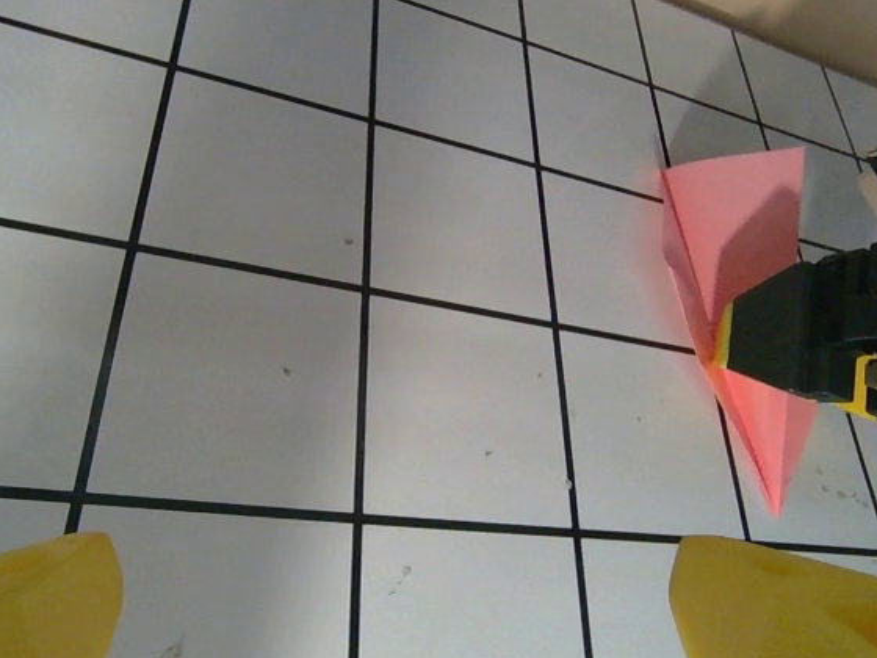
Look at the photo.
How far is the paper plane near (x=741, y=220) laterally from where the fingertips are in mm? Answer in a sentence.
Lining my fingers up with the paper plane near (x=741, y=220) takes a sideways move of 201 mm right.
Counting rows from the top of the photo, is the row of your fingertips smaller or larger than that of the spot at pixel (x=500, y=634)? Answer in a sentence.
The row number is smaller for the fingertips.
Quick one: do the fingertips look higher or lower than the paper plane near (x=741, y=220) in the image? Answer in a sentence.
In the image, the fingertips appear lower than the paper plane near (x=741, y=220).
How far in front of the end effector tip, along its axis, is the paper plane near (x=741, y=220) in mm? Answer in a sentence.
Ignoring sideways offset, the paper plane near (x=741, y=220) is ahead of the fingertips along the gripper's pointing direction by 278 mm.
